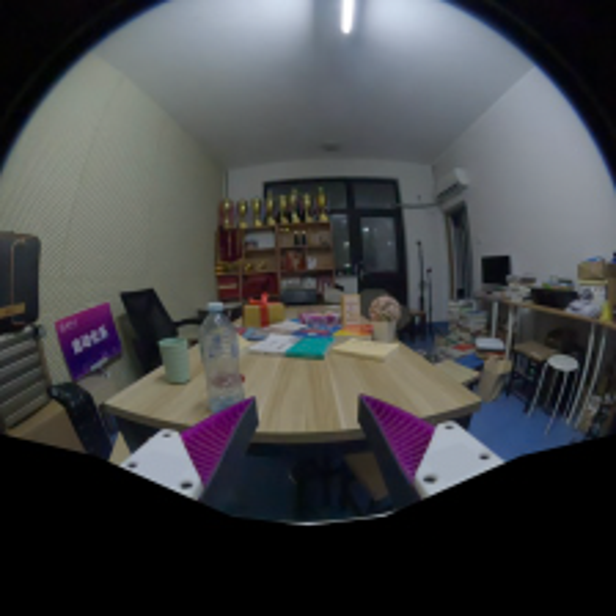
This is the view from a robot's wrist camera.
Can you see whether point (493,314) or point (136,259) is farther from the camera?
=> point (493,314)
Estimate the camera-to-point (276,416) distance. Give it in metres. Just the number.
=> 0.41
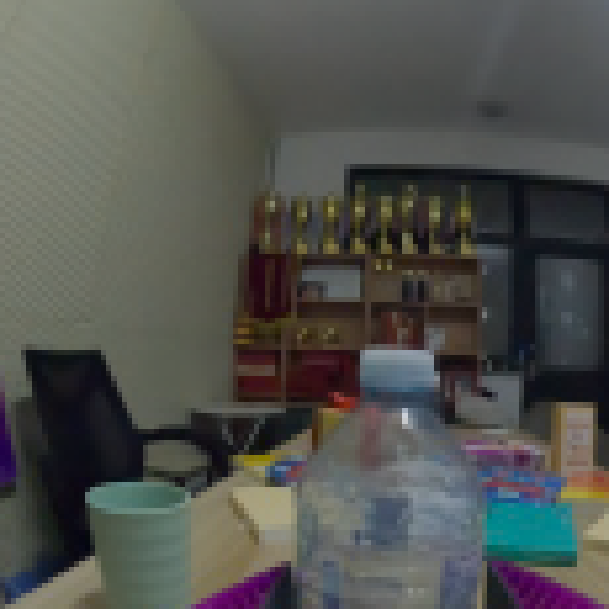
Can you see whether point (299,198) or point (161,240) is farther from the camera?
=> point (299,198)
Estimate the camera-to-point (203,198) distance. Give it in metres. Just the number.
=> 2.99
